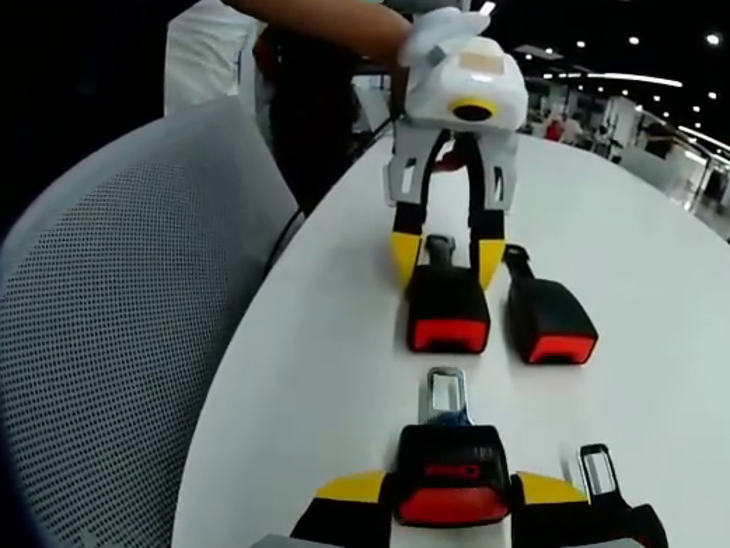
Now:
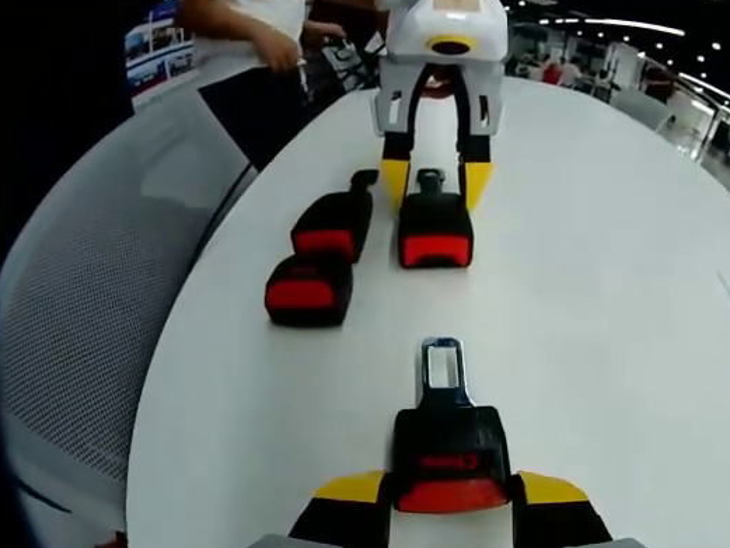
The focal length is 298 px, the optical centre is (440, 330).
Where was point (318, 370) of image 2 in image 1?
hidden
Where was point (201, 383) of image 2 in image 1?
[281, 491]
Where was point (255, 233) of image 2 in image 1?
[322, 294]
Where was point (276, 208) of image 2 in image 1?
[342, 265]
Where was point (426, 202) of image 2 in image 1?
moved
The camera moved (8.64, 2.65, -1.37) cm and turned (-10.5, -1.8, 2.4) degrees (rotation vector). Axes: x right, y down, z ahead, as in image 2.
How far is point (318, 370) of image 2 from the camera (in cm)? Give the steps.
Same point in image 1: hidden, so can't triangulate
Depth ≈ 16.2 cm
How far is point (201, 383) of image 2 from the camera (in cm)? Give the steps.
Same point in image 1: (281, 491)
Lens distortion: too large to triangulate
Depth ≈ 14.9 cm
